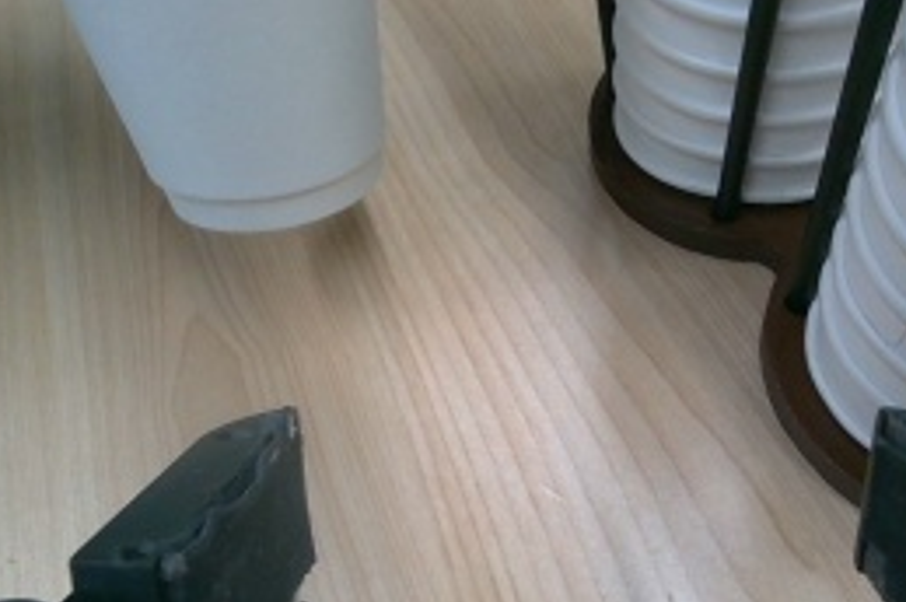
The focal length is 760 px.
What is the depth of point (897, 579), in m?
0.089
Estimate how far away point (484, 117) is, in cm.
27.1
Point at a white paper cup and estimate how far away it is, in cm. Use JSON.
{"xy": [239, 71], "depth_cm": 17.3}
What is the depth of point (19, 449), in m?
0.223
